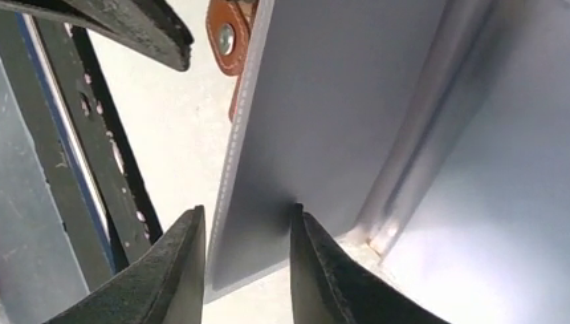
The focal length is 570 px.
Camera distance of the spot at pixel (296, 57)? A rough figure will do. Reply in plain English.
Estimated at 111 mm.
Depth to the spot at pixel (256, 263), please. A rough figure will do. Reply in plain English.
Around 150 mm.
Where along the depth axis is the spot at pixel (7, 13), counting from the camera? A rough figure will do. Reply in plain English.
Looks like 359 mm.
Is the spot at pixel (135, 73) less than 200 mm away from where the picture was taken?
no
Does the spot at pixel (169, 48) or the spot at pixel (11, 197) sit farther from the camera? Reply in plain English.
That would be the spot at pixel (11, 197).
